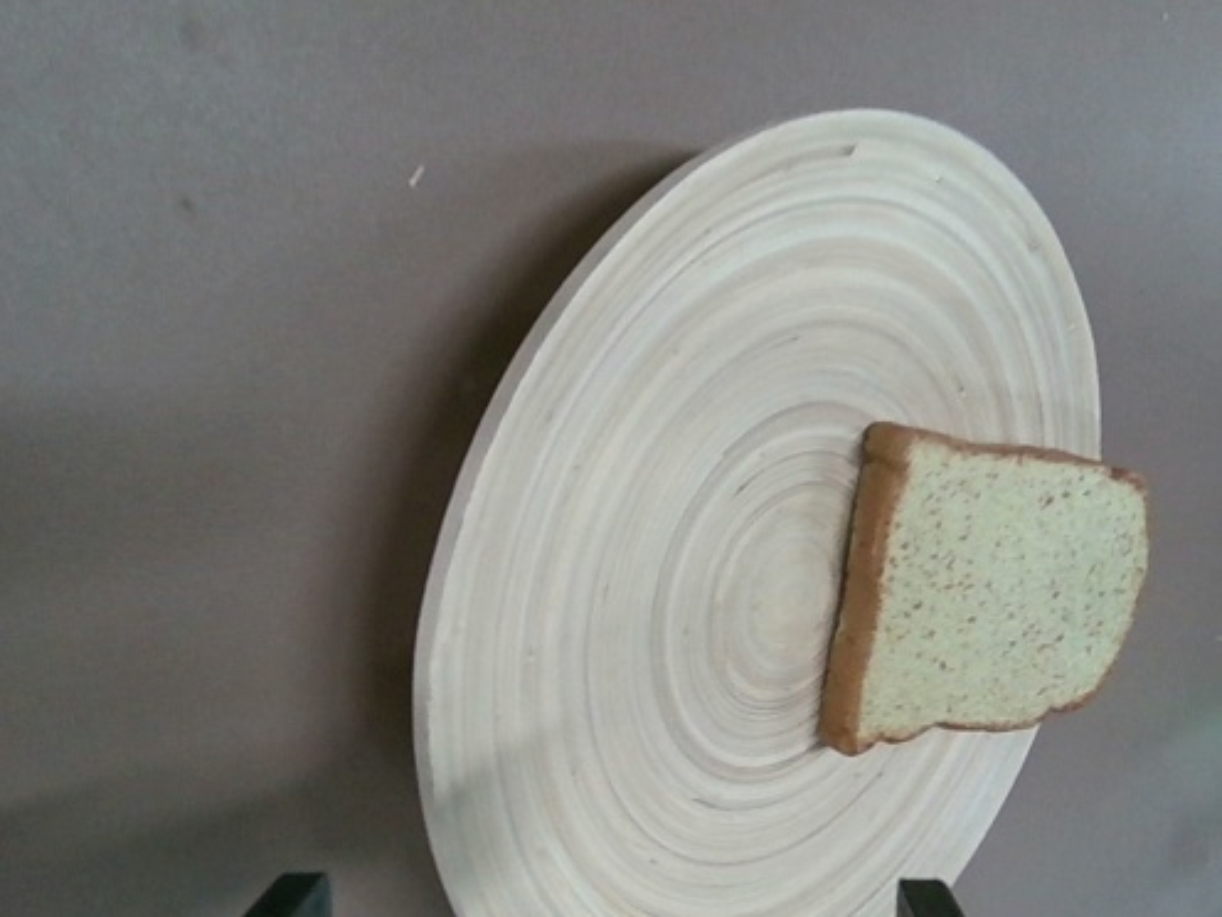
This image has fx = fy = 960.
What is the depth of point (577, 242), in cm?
25.4
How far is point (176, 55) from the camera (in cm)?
18.4
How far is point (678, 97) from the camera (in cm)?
26.5
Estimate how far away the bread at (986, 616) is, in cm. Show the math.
Real size: about 10.6 cm
Edges: (968, 728), (1014, 448)
Size in pixels = sqrt((1014 - 968)^2 + (728 - 448)^2) = 284 px
Depth = focal length * real size / size in pixels = 960 * 10.6 / 284 = 35.8 cm
